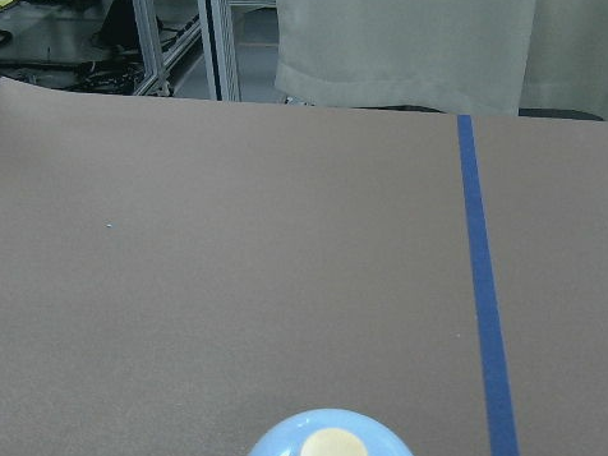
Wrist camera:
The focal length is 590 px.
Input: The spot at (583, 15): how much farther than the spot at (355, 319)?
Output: 25.0 inches.
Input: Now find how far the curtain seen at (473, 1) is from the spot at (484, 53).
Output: 3.2 inches.
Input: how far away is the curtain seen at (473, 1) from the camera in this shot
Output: 35.7 inches.
